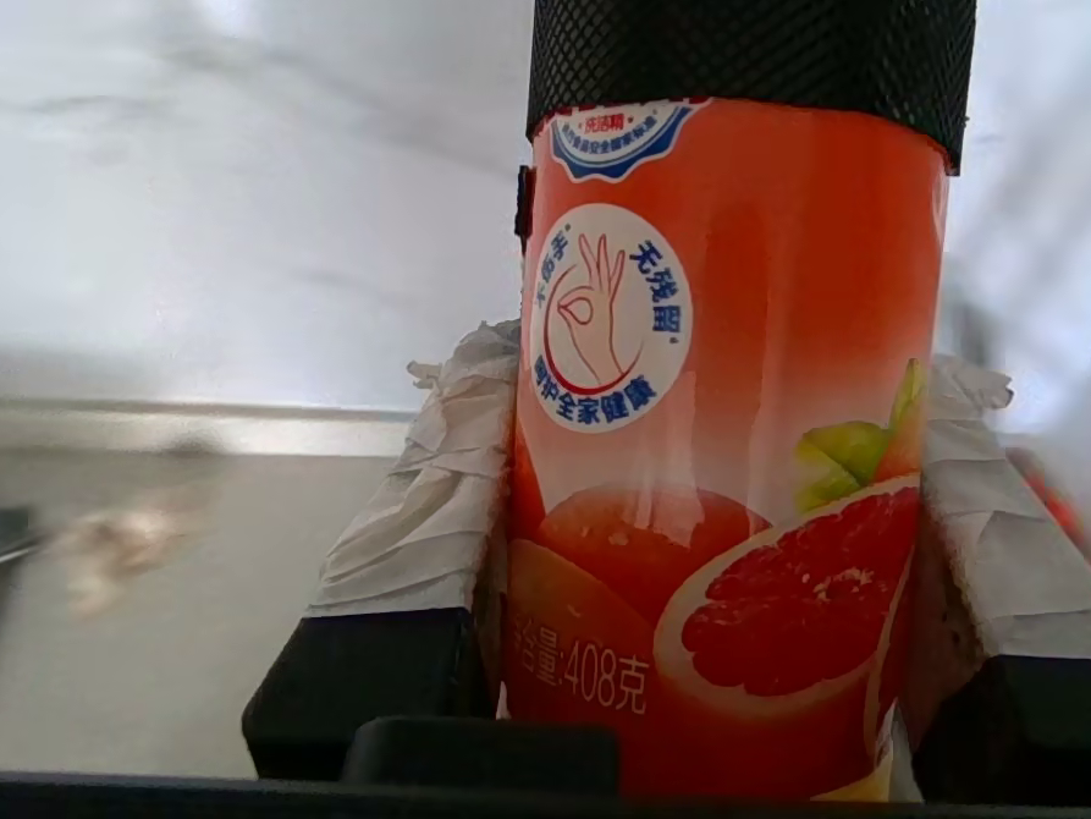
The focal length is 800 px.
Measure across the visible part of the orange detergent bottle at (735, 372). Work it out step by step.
True span ≈ 5.0 cm
Endpoints: (523, 361), (924, 382)
Apparent span = √((924 - 523)² + (382 - 361)²) = 402 px
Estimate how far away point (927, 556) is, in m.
0.10
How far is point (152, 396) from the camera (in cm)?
60.3
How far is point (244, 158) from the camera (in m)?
0.48
